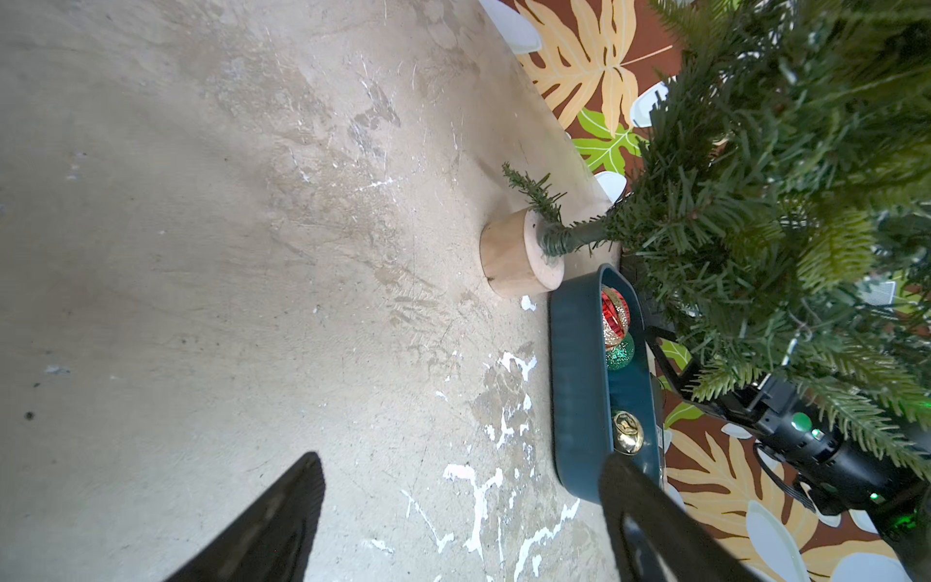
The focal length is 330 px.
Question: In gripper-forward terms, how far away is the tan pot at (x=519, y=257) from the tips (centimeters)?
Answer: Around 19.8 centimeters forward.

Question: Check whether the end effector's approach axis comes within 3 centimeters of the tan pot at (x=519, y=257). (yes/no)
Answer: No.

